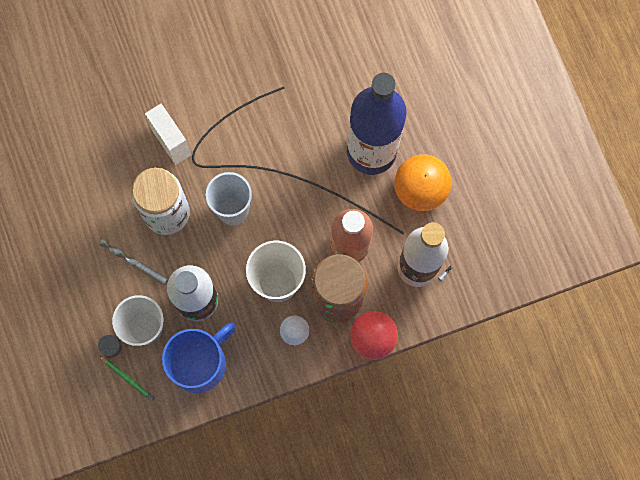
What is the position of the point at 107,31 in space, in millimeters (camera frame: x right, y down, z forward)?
(-329, -322, 1842)

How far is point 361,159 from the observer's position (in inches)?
68.20

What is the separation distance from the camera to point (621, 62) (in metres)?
2.576

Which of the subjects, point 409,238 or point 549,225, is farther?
point 549,225

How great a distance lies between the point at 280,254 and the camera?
1.716m

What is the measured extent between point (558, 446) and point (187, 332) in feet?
3.384

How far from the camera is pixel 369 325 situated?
1683 mm

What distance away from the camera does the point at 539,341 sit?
2.448m

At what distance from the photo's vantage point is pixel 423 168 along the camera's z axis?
1.721 meters

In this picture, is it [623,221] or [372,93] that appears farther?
[623,221]

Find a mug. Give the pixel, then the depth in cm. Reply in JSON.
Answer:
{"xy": [196, 358], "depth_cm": 173.4}

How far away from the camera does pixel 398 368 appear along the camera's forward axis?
2434 mm

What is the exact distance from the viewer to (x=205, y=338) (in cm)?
172.7

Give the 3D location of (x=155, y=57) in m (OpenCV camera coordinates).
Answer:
(-0.253, -0.281, 1.834)

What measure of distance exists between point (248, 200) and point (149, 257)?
18.0 cm

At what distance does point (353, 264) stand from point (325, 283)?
0.151 ft

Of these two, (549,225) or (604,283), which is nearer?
(549,225)

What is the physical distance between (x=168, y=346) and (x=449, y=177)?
0.473 m

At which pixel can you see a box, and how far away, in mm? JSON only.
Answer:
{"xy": [168, 134], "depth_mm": 1725}
